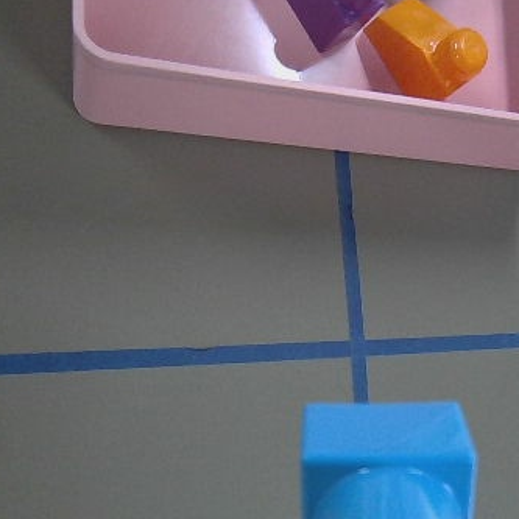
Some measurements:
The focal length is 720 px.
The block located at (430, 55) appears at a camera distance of 0.427 m.
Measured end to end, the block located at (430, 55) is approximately 0.065 m.
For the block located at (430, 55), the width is 0.045 m.
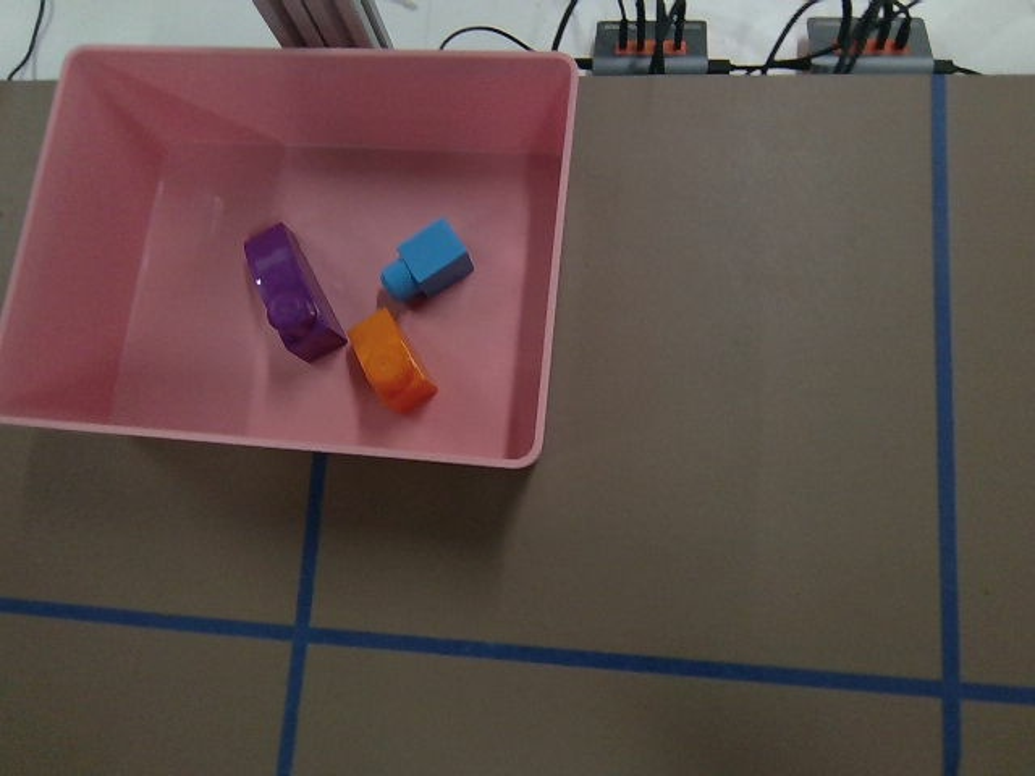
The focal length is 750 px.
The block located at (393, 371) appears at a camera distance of 0.459 m.
